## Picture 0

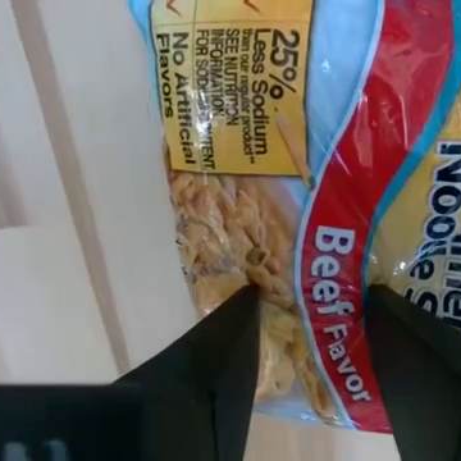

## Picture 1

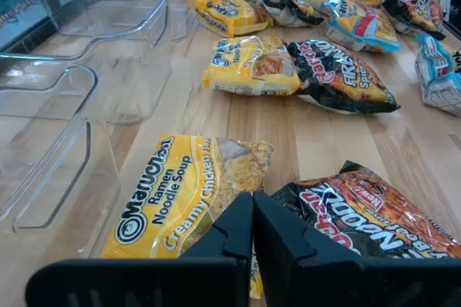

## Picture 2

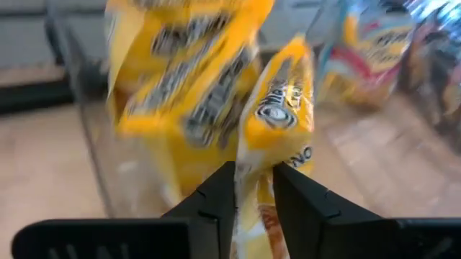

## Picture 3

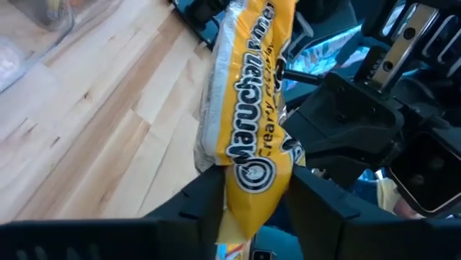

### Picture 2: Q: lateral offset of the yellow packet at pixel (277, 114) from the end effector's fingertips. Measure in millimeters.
right 8

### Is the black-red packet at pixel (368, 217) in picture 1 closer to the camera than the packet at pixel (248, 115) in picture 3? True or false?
False

